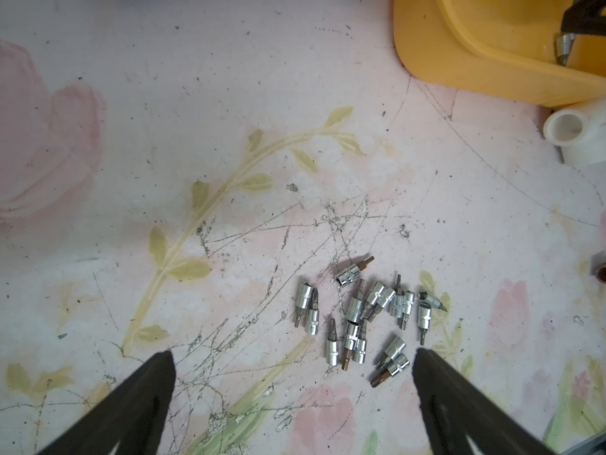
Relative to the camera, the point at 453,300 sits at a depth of 0.255m.
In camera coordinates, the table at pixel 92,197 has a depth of 0.166m.
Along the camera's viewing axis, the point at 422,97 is 0.237m out.
